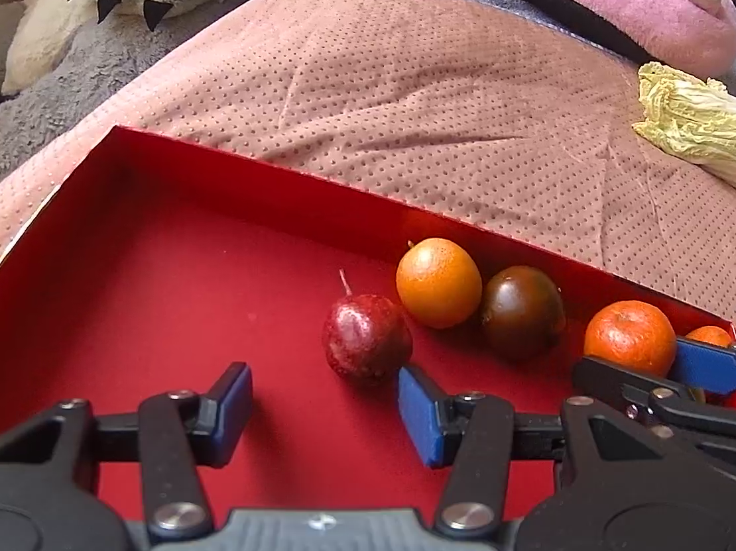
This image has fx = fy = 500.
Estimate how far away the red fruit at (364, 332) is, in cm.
17.6
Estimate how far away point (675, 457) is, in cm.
6.2
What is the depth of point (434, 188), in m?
0.25
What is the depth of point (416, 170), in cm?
25.8
